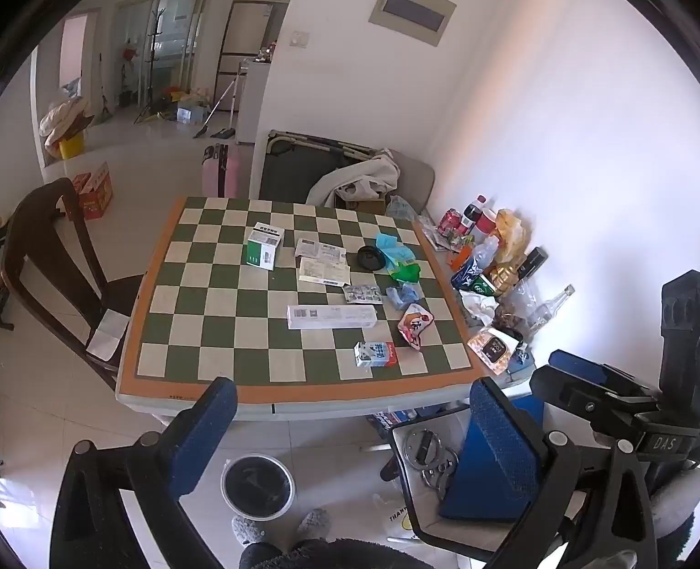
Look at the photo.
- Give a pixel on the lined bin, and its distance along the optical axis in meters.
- <258, 485>, 0.826 m
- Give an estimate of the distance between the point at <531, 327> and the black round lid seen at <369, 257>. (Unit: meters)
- 0.576 m
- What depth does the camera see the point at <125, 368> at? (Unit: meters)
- 0.446 m
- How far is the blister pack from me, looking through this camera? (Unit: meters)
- 0.786 m
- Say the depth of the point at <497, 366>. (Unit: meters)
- 0.722 m
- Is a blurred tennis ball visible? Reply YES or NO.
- NO
